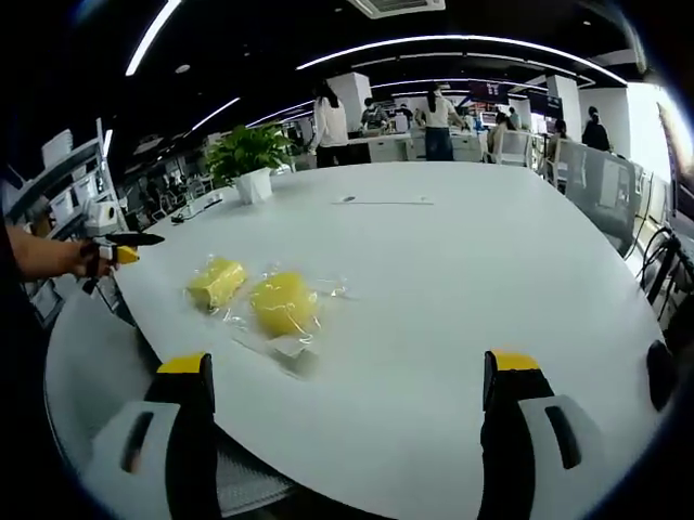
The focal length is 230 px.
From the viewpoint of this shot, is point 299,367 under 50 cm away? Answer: yes
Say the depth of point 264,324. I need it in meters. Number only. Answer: 0.254
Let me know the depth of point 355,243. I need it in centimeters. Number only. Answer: 42.2
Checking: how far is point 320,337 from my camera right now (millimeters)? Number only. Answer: 243
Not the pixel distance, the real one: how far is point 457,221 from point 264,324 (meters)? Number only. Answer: 0.402
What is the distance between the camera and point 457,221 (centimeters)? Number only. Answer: 43.3
